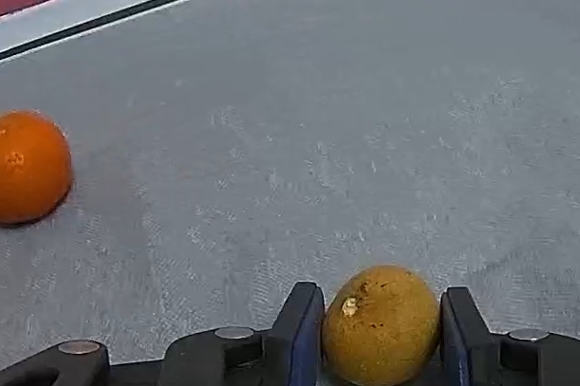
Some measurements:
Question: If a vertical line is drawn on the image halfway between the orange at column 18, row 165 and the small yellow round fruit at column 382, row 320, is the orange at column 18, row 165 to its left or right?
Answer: Left.

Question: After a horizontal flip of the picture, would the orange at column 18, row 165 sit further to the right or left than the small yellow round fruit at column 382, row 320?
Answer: Right.

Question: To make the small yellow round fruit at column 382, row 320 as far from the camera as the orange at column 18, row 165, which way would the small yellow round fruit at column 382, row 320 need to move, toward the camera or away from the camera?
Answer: Away from the camera.

